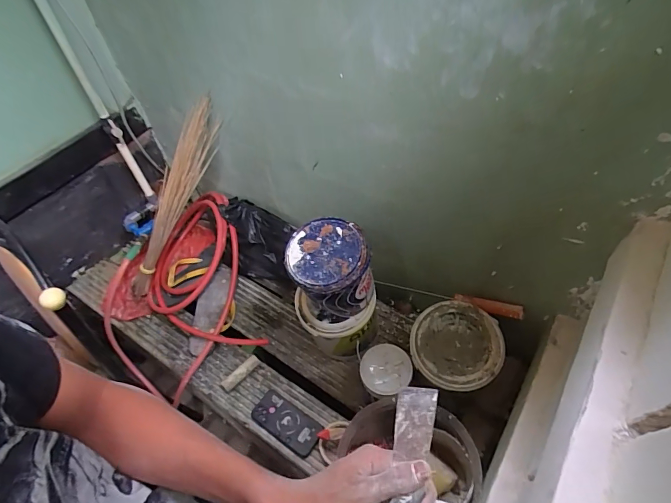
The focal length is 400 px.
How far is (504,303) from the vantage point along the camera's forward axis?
0.814 metres

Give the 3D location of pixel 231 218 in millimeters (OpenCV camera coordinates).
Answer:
(-280, -90, 1075)

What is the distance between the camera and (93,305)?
3.683 feet

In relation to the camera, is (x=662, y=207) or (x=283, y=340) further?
(x=283, y=340)

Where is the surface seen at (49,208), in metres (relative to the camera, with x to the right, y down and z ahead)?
(-0.722, -0.109, 1.009)

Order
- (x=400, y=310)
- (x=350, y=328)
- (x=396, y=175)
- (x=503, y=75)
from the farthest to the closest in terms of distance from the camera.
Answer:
(x=400, y=310) > (x=350, y=328) > (x=396, y=175) > (x=503, y=75)

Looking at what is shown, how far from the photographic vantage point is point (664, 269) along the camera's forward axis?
18.85 inches

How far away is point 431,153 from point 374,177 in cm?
14.3

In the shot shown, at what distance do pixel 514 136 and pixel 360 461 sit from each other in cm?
46.5

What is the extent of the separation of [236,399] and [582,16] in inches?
37.49

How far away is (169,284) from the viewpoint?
3.720ft

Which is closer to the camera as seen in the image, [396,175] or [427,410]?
[427,410]

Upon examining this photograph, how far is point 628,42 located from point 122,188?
3.874 ft

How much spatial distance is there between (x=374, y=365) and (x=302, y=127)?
0.506 meters

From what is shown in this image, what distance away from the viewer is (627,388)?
1.340 ft

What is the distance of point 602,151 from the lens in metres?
0.498

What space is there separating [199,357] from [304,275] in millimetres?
463

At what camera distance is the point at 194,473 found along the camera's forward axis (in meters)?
0.365

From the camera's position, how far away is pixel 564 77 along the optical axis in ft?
1.519

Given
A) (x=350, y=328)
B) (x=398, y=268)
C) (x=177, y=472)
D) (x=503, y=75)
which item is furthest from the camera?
(x=398, y=268)

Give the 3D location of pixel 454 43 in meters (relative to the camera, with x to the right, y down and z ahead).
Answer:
(0.150, -0.262, 0.503)

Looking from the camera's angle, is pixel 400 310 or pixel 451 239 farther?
pixel 400 310

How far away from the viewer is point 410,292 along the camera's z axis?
1.000m
